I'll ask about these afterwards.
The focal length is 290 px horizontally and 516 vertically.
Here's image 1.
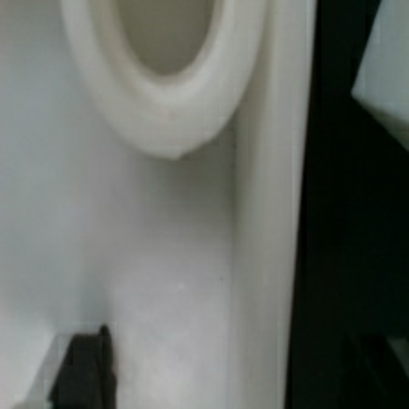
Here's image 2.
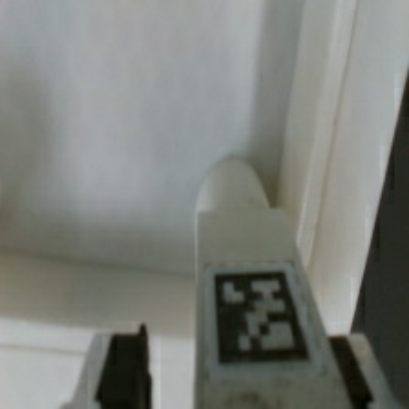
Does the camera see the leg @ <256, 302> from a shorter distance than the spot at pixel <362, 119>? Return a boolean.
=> true
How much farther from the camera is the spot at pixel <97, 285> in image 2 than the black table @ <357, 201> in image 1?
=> 3 cm
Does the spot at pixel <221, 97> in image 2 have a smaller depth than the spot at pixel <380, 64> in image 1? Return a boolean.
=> false
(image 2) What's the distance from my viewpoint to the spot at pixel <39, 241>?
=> 13 cm
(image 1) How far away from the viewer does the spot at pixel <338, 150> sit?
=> 9 cm
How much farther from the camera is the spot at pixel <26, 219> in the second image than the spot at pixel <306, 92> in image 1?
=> 4 cm
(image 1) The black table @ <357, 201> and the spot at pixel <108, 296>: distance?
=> 8 cm
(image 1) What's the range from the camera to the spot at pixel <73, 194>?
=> 8 cm
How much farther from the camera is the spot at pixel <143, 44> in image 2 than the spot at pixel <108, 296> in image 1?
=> 3 cm
